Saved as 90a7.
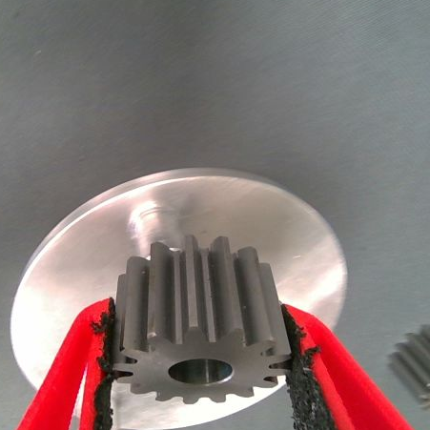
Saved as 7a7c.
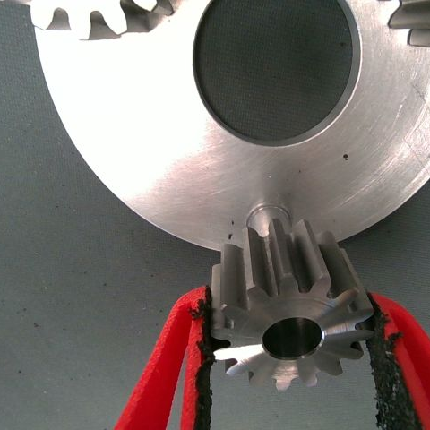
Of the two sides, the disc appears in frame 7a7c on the left.
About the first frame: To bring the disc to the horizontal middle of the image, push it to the right.
